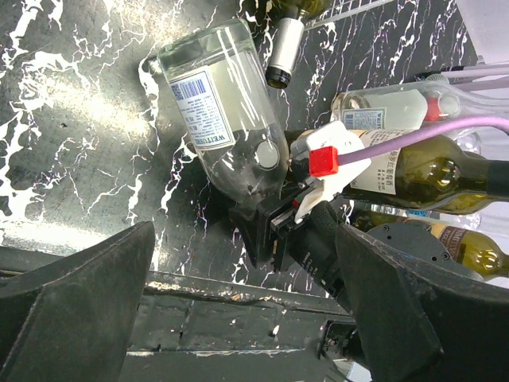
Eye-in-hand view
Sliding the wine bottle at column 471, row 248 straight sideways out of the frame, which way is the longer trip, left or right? left
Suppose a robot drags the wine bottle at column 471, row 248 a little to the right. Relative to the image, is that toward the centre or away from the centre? away from the centre
